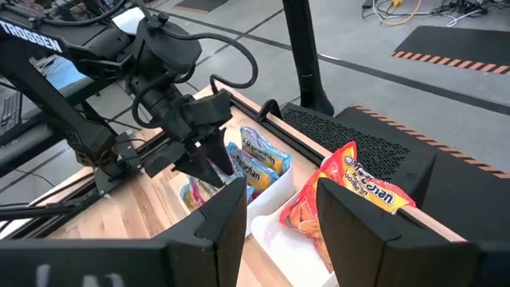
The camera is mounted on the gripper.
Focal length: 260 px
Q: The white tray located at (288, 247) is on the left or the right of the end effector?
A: Right.
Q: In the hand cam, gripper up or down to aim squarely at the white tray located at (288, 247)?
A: Down.
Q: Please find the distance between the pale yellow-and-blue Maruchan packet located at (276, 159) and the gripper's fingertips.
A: 0.367 m.
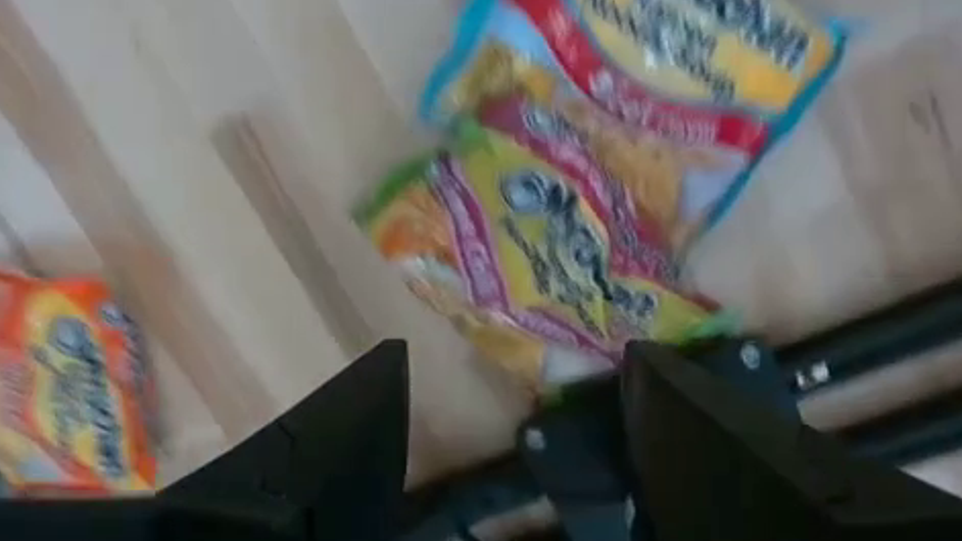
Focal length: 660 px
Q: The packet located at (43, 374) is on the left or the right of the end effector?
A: Left.
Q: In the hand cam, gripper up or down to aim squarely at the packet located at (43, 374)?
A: Down.
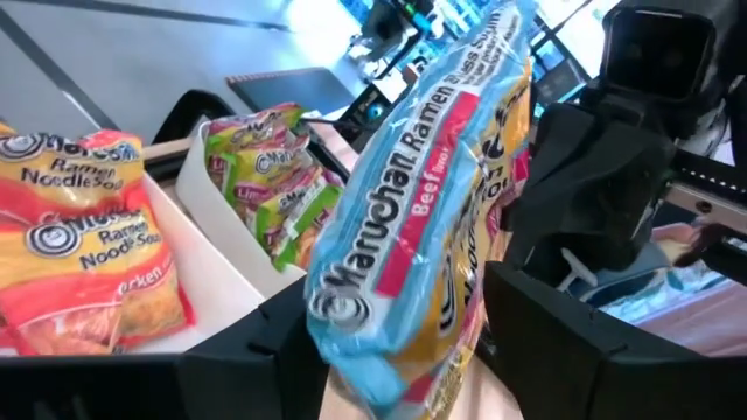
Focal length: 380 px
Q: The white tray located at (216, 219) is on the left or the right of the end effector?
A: Left.
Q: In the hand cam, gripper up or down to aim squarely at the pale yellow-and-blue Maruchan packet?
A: Up.
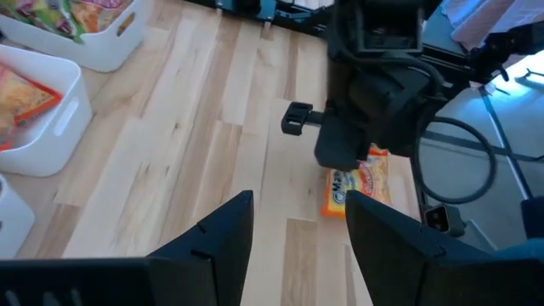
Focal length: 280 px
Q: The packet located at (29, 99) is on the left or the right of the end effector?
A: Left.
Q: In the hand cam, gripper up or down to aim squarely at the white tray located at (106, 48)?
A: Up.
